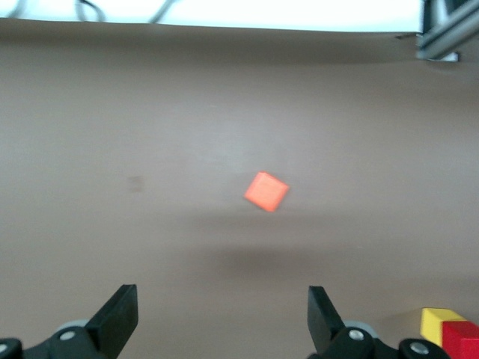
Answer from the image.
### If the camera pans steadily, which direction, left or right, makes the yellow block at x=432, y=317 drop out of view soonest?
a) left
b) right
a) left

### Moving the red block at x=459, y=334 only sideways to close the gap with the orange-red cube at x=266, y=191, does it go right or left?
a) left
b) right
a) left

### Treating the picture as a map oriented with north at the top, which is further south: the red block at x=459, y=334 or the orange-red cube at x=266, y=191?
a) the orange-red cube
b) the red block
b) the red block

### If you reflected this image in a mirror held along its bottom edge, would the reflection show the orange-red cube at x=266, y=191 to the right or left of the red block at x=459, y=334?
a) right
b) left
b) left

